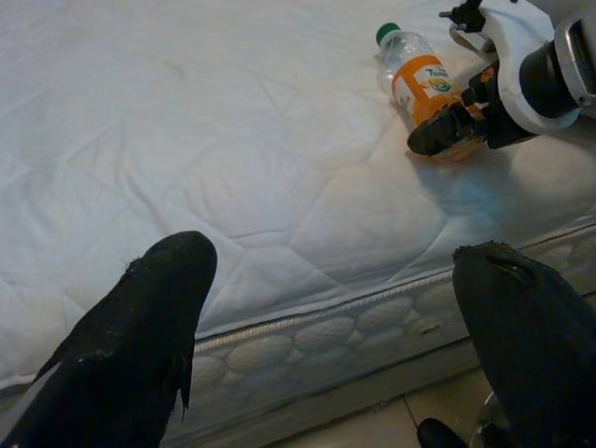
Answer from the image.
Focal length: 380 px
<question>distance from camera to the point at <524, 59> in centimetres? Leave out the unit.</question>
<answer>24.6</answer>
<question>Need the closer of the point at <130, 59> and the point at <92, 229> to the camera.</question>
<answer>point at <92, 229></answer>
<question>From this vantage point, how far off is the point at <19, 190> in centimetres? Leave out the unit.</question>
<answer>35.6</answer>
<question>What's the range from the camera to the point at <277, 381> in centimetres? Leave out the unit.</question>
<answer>42.8</answer>
